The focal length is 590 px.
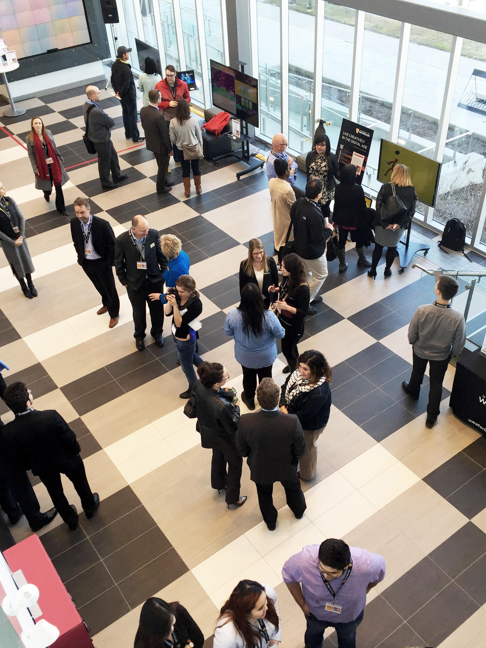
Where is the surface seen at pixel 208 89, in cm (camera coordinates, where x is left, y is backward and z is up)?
(68, -1192, 464)

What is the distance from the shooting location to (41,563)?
349cm

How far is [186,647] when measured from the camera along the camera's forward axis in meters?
3.00

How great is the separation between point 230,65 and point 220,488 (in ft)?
26.5

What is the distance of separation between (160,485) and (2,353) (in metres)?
2.80

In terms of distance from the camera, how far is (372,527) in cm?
471

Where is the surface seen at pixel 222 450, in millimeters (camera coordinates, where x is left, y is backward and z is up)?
(153, -4479, -957)

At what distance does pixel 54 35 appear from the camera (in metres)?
13.2

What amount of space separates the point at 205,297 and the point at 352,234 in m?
2.03

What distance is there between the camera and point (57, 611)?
3.30 meters

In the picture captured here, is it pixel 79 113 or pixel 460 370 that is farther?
pixel 79 113

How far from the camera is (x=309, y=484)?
5077mm

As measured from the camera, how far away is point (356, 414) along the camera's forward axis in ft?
18.6

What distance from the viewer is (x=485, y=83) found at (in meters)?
6.95

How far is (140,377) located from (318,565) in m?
3.63

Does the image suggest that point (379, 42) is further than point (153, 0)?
No

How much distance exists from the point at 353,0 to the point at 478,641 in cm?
727

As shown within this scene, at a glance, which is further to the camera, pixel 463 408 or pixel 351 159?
pixel 351 159

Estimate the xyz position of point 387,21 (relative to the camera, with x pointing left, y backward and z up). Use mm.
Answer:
(-1868, -7757, 3905)

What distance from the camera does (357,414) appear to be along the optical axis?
5.67 m

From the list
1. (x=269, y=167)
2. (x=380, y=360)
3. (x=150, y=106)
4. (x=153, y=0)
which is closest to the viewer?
(x=380, y=360)

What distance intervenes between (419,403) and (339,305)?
5.68ft

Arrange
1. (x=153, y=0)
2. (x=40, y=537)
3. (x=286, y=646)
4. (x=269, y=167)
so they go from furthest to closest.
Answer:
(x=153, y=0) > (x=269, y=167) > (x=40, y=537) > (x=286, y=646)
